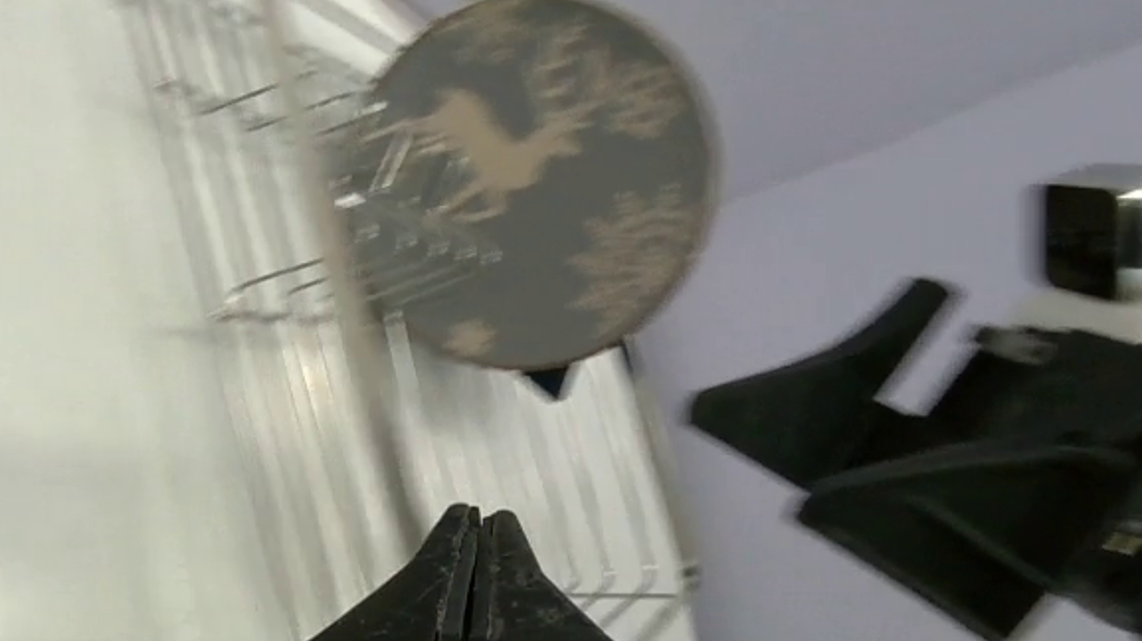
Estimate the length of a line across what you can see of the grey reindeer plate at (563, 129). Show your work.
True span ≈ 16.7 cm
Opposite edges: (422, 204), (714, 141)
Span in the image = √((714 − 422)² + (204 − 141)²) = 299 px
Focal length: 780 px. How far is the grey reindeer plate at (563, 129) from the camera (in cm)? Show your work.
Distance = focal length × true span / span in the image = 780 × 16.7 / 299 = 43.6 cm
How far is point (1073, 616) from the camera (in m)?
0.732
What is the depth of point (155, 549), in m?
0.301
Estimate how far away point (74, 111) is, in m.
0.320
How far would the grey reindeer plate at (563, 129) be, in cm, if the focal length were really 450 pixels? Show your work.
Distance = focal length × true span / span in the image = 450 × 16.7 / 299 = 25.1 cm
